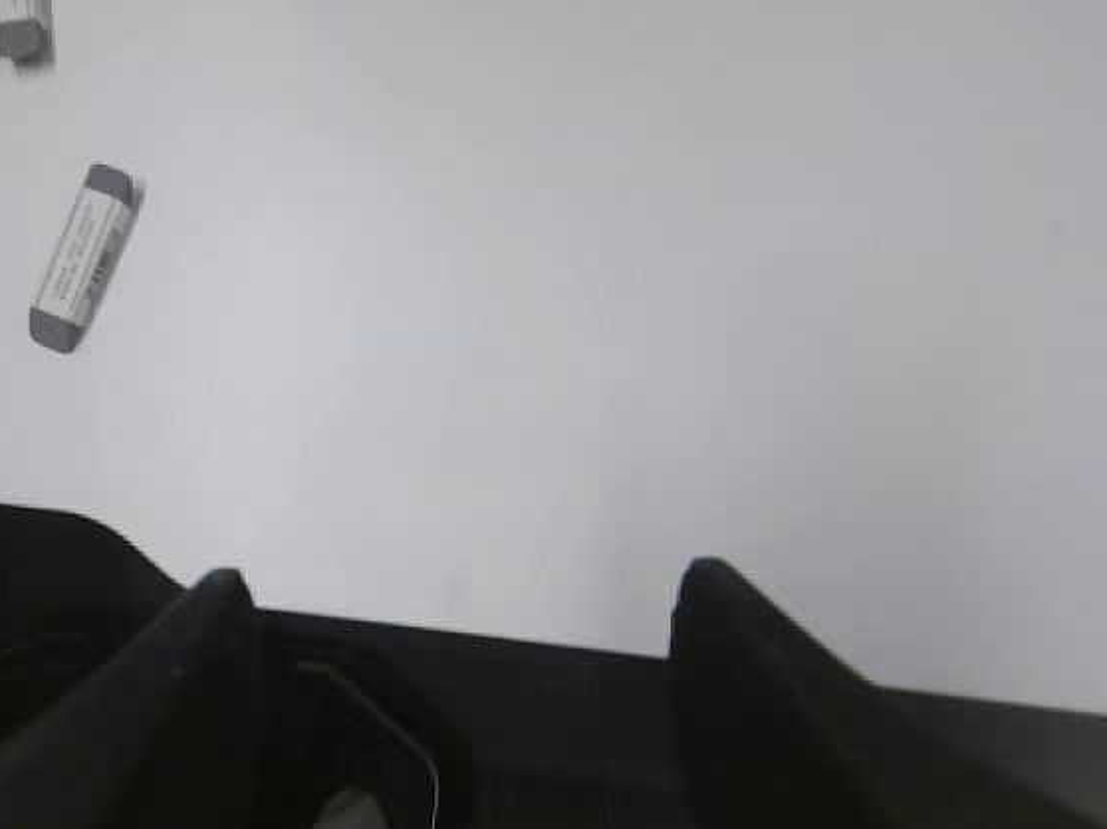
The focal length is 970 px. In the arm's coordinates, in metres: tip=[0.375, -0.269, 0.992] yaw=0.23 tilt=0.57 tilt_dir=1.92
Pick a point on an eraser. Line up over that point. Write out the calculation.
Eraser: pixel (82, 258)
Spot straight below the gripper: (501, 597)
Error right in the picture ≈ -0.144 m
Error up in the picture ≈ 0.117 m
Picture right, in the arm's axes = (cos(yaw), sin(yaw)) = (cos(0.23), sin(0.23)) = (0.974, 0.228)
Picture up, in the arm's axes = (-sin(yaw), cos(yaw)) = (-0.228, 0.974)
Move = error right × picture right + error up × picture up = -0.144 × (0.974, 0.228) + 0.117 × (-0.228, 0.974) = (-0.167, 0.081) m
New position = tip + move = (0.375, -0.269) + (-0.167, 0.081) = (0.208, -0.188) m
Length of the move = √((-0.167)² + 0.081²) = 0.186 m
Lined up to begin with (within 0.02 m)? 0.186 ≥ 0.02, so no
